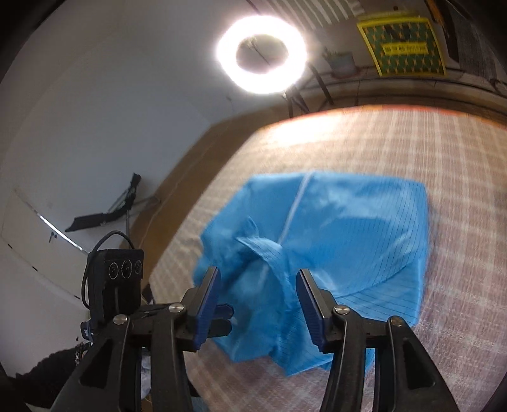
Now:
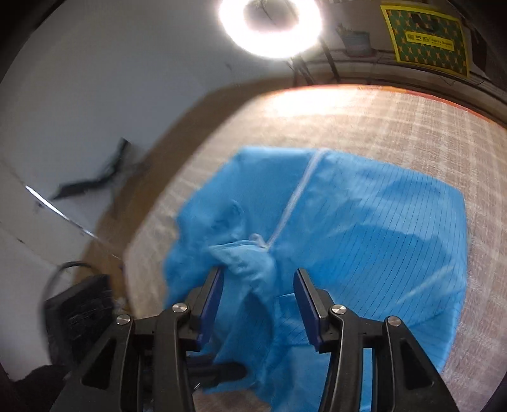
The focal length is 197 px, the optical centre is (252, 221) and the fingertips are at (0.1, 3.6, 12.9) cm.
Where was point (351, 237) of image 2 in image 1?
[335, 229]
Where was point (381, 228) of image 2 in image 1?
[355, 219]
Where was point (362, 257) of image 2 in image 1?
[343, 241]
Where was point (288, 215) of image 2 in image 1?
[289, 221]
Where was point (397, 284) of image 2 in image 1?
[369, 254]
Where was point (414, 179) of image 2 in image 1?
[380, 181]
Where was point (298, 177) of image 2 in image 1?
[294, 193]
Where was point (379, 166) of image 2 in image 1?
[355, 177]
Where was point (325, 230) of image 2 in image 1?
[317, 227]
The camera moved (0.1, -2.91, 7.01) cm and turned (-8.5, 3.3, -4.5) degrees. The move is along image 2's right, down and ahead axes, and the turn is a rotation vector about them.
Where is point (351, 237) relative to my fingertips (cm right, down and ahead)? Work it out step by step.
Same point in image 1: (335, 229)
Lens distortion: small
Corrected for the turn = (335, 229) rotated by (8.5, -3.3, 4.5) degrees = (322, 206)
Shift in y = 206 − 237 = -31 px
Pixels from centre = 206 − 221 = -15 px
Depth = (focal length × move down − pixels from centre × move ahead) ÷ shift = (197 × (-2.91) − (-15) × 7.01) ÷ (-31) = (-573.27 − (-105.15)) ÷ (-31) = -468.12 ÷ (-31) = 15.1 cm
Right of the camera ≈ 8.3 cm
Down from the camera ≈ 1.4 cm
Offset = (right, down, depth) − fingertips = (8.3, 1.4, 15.1) − (0.1, 3.6, 12.9) = (8.2, -2.2, 2.2) cm
Is that point where the fingertips would close? no
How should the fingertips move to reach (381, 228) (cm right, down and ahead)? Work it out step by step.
Same point in image 1: (355, 219)
Lens distortion: too large to triangulate
Estimated depth ≈ 13.5 cm
Right of the camera ≈ 10.4 cm
Down from the camera ≈ 0.6 cm
Offset = (right, down, depth) − fingertips = (10.4, 0.6, 13.5) − (0.1, 3.6, 12.9) = (10.3, -3.0, 0.6) cm
Is that point where the fingertips would close? no
